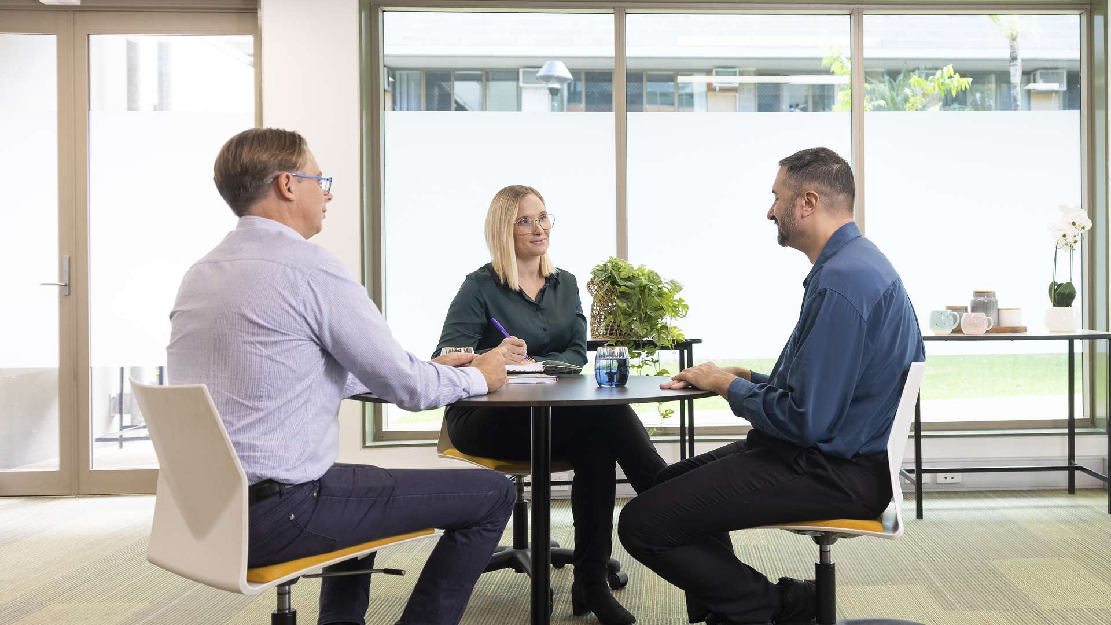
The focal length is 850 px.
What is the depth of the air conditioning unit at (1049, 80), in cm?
447.7
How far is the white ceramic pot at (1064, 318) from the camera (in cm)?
381.8
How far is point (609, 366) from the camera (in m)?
2.180
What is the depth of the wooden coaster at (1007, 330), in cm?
381.2
